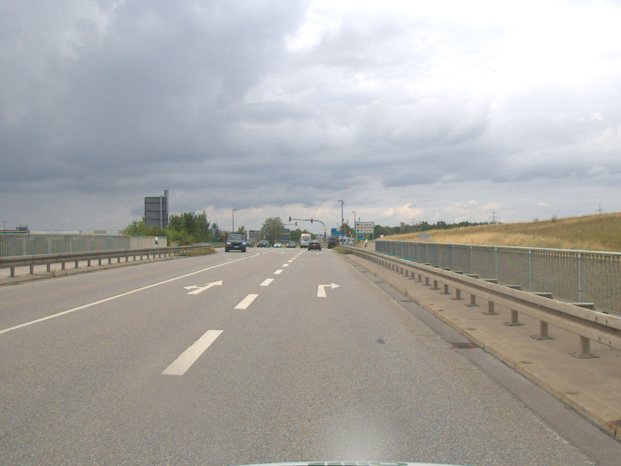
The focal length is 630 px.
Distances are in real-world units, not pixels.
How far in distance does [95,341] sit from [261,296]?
7281mm

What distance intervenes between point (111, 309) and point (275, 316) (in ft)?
11.8

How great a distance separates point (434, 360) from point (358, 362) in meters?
0.95

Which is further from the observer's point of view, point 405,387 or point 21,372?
point 21,372

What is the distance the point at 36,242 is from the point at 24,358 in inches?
851

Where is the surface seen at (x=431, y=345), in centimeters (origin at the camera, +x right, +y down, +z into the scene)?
(174, 154, 896)

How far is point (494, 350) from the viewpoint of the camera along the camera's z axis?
8.23 meters

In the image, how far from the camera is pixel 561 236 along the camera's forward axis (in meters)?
74.7

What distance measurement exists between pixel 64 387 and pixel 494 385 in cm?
441

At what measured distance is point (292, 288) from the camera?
746 inches

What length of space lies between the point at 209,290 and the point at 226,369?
10766mm

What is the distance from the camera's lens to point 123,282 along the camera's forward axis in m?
20.8

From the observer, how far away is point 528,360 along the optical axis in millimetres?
7433

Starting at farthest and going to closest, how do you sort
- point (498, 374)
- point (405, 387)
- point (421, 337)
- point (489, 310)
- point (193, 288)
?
point (193, 288)
point (489, 310)
point (421, 337)
point (498, 374)
point (405, 387)

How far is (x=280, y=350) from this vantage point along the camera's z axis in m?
8.44

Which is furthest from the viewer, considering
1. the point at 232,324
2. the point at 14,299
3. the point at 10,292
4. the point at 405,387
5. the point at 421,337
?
the point at 10,292

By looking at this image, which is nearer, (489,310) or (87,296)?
(489,310)

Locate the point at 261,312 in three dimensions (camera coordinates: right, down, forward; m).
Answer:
(-0.99, 1.53, 12.71)

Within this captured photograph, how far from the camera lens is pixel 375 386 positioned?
21.0ft

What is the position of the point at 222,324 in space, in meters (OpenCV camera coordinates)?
(-1.52, 1.52, 10.91)

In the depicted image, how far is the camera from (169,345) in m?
8.85

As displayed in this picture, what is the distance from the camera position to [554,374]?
6639mm

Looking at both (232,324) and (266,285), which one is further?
(266,285)
